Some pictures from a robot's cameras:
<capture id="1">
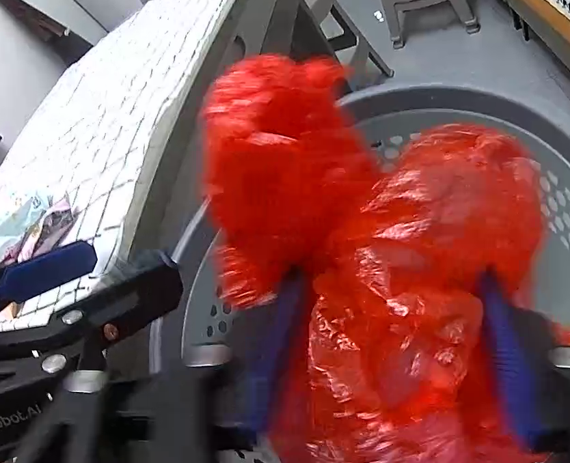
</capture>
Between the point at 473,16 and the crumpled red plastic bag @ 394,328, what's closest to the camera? The crumpled red plastic bag @ 394,328.
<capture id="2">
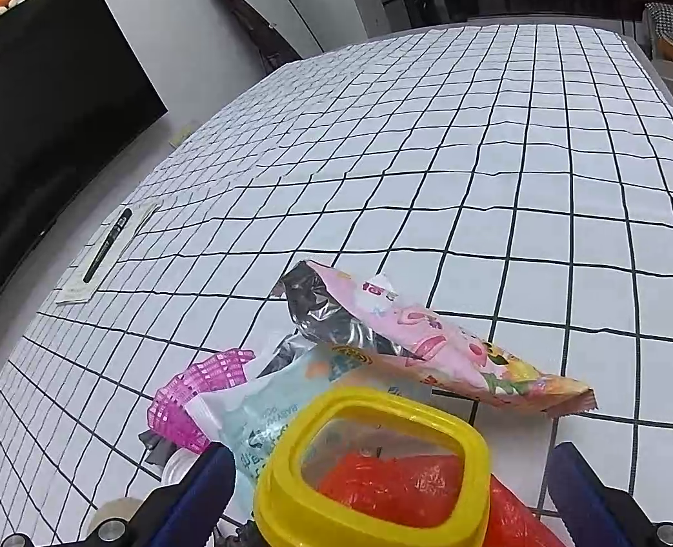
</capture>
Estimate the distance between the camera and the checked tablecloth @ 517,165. Approximately 28.5 cm.
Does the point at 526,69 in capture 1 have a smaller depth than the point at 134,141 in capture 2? Yes.
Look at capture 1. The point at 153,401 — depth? Approximately 7.8 cm.
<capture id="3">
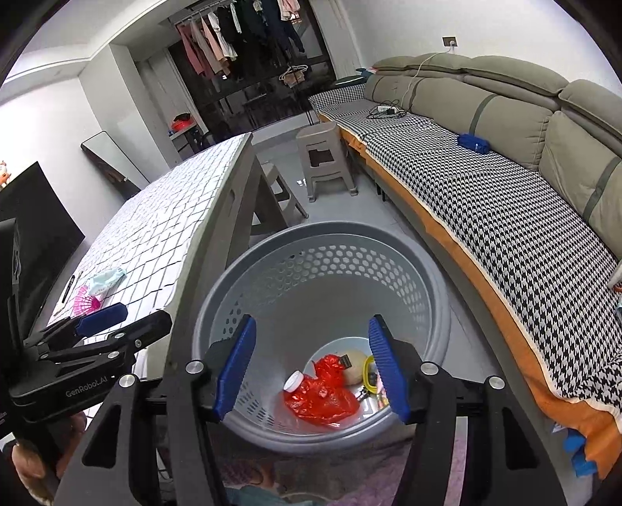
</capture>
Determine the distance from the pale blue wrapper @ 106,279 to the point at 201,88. Approximately 381.6 cm.
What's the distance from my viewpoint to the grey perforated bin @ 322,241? Approximately 32.3 cm.
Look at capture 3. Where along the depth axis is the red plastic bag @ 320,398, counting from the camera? Approximately 30.9 cm.
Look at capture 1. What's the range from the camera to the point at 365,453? Approximately 10.0 cm.
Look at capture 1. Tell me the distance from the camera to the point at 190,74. Approximately 40.1 cm.
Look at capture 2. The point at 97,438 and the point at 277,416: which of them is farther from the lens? The point at 97,438.
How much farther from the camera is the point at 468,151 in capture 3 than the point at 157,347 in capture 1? 63.1 cm.
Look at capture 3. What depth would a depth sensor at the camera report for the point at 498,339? Approximately 49.9 cm.
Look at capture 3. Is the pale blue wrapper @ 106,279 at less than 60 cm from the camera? Yes.
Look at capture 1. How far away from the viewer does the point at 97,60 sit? Approximately 87.4 cm.
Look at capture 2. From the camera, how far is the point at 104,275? Approximately 45.3 cm.
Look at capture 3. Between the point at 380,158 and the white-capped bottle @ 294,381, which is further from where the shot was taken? The point at 380,158.
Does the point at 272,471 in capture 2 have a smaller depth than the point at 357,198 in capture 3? Yes.
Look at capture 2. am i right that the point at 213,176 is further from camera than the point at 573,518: Yes.
